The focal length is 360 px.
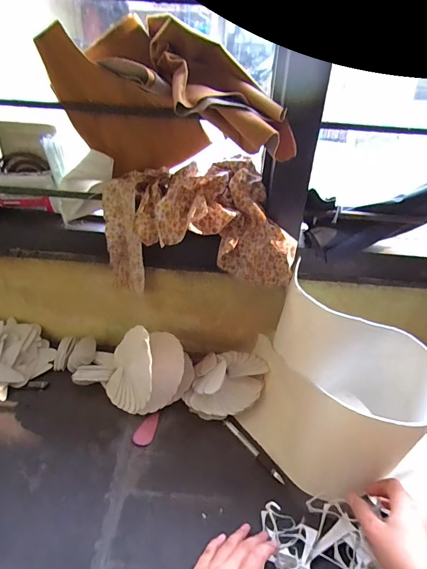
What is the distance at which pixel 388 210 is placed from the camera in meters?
0.606

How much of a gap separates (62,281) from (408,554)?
64.2 centimetres

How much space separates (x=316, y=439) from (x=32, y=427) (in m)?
0.437

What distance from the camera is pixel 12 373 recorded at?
0.632 m

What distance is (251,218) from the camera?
0.577 m

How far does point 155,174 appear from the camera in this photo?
0.560 meters

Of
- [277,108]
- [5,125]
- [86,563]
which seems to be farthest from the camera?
[5,125]

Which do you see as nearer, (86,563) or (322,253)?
(86,563)

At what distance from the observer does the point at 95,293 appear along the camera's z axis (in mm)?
698

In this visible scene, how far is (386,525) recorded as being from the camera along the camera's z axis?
1.260ft

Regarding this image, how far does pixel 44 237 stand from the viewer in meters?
0.704

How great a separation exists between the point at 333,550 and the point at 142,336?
1.245 ft

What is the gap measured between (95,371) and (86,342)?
8.2 cm

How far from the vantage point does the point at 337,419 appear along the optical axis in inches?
18.38

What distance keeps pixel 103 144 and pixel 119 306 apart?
0.960 ft

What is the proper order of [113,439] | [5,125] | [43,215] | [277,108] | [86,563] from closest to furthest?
[86,563]
[277,108]
[113,439]
[5,125]
[43,215]

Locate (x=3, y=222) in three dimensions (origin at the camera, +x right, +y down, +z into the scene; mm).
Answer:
(-389, -114, 663)

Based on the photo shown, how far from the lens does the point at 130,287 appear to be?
2.161 feet

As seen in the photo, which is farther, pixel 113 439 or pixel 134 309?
pixel 134 309

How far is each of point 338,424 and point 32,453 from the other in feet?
1.449

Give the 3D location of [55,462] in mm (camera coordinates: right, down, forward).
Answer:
(-232, 260, 525)

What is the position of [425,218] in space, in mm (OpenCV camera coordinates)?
(360, -113, 612)

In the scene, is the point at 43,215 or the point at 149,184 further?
the point at 43,215
